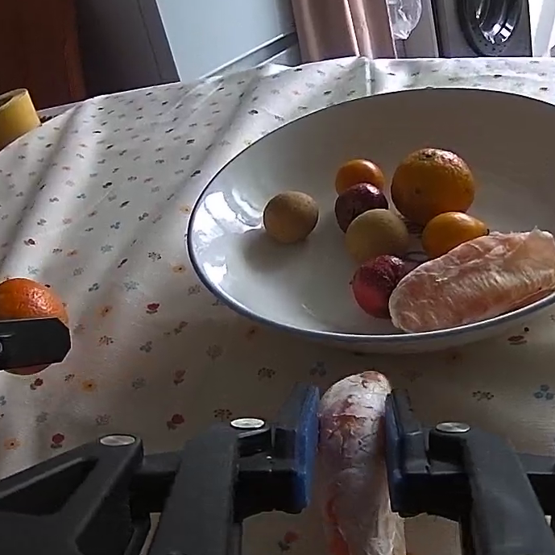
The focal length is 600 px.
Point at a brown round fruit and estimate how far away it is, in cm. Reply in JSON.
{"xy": [291, 212], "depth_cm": 29.4}
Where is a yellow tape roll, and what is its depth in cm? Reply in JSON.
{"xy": [1, 121], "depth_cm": 52.3}
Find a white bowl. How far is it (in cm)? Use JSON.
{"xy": [547, 167], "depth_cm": 29.6}
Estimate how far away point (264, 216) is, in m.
0.30
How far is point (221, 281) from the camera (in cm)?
24.6
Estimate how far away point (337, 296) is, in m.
0.27
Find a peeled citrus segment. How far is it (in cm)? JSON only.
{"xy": [498, 273], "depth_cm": 23.0}
